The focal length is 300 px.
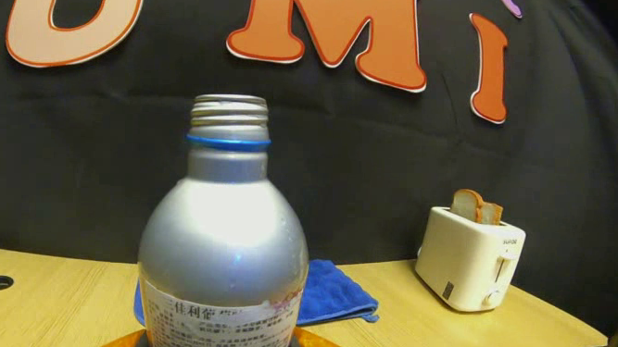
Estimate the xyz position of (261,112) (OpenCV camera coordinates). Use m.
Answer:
(-0.014, -0.022, 0.090)

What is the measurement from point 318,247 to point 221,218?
0.494 metres

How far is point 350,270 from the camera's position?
1.809 ft

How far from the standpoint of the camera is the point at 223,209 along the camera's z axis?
0.081m

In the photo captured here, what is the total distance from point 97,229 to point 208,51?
37.4 centimetres

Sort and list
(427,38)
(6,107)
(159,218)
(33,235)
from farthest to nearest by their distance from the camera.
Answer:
(427,38) > (33,235) > (6,107) > (159,218)

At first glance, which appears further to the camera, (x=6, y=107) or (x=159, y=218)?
(x=6, y=107)

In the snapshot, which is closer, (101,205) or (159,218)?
(159,218)

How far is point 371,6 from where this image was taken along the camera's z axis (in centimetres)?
46.8

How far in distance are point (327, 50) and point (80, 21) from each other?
0.401 meters

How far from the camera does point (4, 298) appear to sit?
0.660 feet

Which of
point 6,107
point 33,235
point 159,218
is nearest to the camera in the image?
point 159,218

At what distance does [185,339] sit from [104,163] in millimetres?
402

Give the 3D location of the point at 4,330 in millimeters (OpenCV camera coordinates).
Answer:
(-324, 204, 148)

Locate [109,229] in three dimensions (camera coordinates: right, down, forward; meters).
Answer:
(-0.318, 0.101, 0.392)

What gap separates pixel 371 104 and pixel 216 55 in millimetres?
276

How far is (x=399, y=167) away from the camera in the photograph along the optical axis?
1.847 feet

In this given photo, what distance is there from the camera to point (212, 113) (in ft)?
0.273

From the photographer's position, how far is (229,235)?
0.078m

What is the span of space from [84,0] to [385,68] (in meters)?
0.529

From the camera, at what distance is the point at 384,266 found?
591 millimetres

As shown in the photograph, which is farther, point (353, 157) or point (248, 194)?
point (353, 157)

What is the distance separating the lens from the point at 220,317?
74 mm
